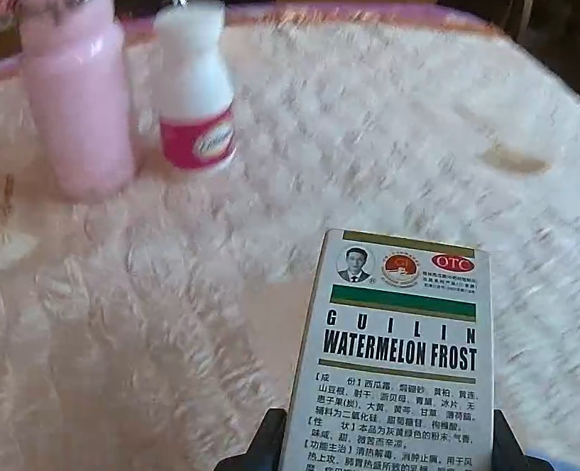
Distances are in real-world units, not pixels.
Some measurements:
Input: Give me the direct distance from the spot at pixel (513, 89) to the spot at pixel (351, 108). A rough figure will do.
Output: 21 centimeters
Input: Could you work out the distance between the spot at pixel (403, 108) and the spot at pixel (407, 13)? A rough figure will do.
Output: 32 centimeters
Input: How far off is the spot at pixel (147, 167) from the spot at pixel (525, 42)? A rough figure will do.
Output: 131 centimeters
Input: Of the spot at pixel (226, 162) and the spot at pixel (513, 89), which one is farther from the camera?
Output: the spot at pixel (513, 89)
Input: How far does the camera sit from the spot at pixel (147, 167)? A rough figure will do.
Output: 30 centimeters
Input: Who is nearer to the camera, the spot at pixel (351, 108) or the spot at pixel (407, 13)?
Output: the spot at pixel (351, 108)
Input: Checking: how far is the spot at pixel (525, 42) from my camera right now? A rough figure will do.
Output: 115 centimeters
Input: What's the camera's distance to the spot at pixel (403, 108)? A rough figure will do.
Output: 37 centimeters
